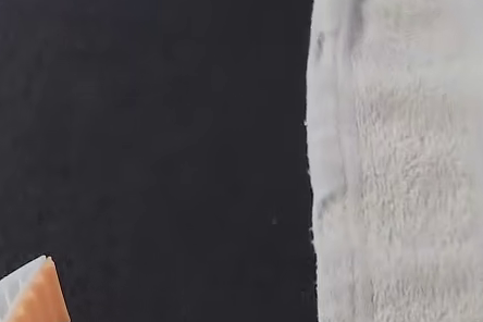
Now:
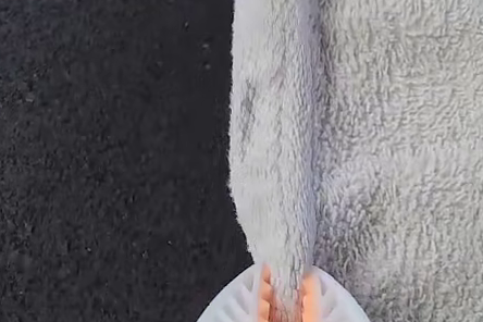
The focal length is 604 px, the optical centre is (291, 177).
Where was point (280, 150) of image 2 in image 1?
[332, 50]
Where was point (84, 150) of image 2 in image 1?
[227, 43]
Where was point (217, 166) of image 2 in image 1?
[299, 56]
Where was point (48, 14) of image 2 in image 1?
out of view
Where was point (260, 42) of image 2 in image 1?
[324, 0]
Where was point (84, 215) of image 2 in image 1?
[226, 73]
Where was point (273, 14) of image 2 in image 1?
out of view
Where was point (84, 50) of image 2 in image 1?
out of view
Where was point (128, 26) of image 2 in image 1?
out of view
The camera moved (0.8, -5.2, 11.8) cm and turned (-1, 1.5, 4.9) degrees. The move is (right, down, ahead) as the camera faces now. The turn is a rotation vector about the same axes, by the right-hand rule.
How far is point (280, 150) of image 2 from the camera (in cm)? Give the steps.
Same point in image 1: (332, 50)
Lens distortion: small
Without the rotation = (332, 50) rotated by (1, -1.5, -4.9) degrees = (305, 37)
Parallax in y = 37 - 150 = -113 px
Pixels from centre = 37 - 177 = -140 px
Depth = (focal length · move down - pixels from centre · move ahead) / parallax = (604 · (-5.2) - (-140) · 11.8) / (-113) = (-3140.8 - (-1652)) / (-113) = -1488.8 / (-113) = 13.2 cm
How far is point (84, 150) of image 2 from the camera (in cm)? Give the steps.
Same point in image 1: (227, 43)
Lens distortion: too large to triangulate
Estimated depth ≈ 12.8 cm
